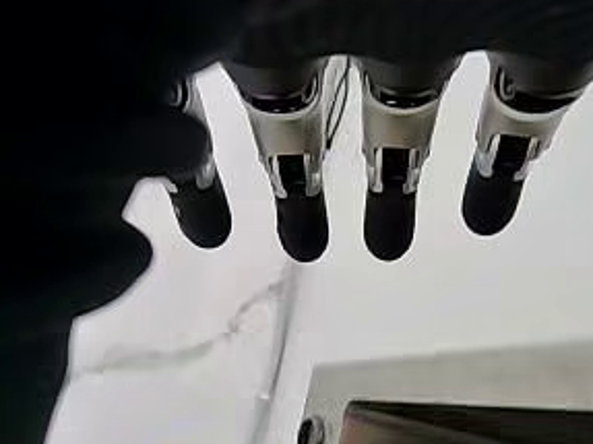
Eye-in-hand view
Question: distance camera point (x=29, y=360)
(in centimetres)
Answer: 6.2

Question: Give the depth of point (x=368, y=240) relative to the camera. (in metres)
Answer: 0.167

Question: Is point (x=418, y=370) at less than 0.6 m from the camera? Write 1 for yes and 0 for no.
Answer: 1

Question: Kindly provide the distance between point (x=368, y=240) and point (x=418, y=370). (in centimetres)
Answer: 13.2

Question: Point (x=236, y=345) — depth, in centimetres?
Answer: 50.6

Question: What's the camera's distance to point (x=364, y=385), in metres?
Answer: 0.326

